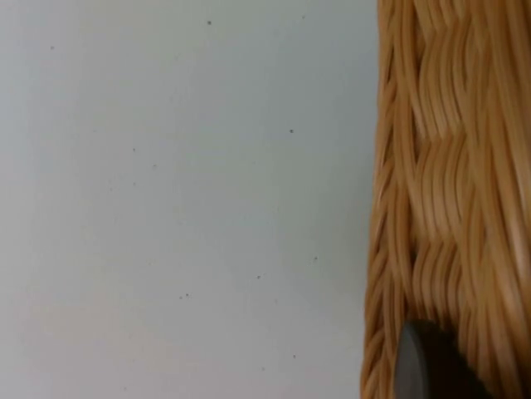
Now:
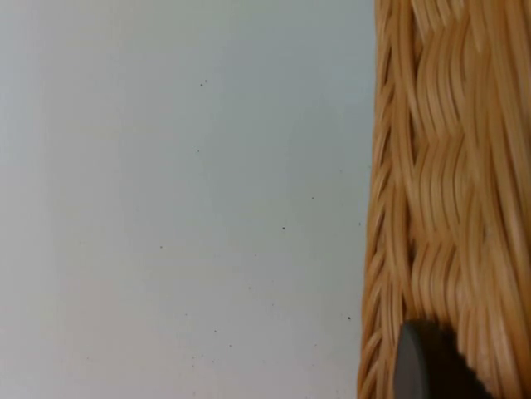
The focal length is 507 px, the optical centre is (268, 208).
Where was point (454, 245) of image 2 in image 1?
moved
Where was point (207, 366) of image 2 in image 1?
[124, 194]
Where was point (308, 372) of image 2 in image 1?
[242, 194]
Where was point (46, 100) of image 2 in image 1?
out of view
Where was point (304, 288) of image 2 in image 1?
[232, 101]
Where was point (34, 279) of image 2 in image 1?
out of view
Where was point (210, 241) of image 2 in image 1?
[109, 46]
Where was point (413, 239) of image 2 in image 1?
moved
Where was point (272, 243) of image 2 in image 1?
[189, 47]
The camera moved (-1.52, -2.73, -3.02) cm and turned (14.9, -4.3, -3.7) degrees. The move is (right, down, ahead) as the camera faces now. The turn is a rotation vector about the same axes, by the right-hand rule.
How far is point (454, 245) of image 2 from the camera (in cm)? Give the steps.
In image 1: it moved, so can't triangulate
Depth by eye ~ 11.1 cm
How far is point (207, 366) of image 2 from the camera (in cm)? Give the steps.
In image 1: (124, 194)
Lens distortion: small
Without the rotation = (124, 194) rotated by (-14.9, 4.3, 3.7) degrees = (158, 319)
Parallax in x = 158 - 207 = -49 px
Pixels from centre = 158 - 268 = -110 px
Depth = (focal length * move right - pixels from centre * move ahead) / parallax = (507 * (-1.52) - (-110) * (-3.02)) / (-49) = (-770.64 - 332.2) / (-49) = -1102.84 / (-49) = 22.5 cm
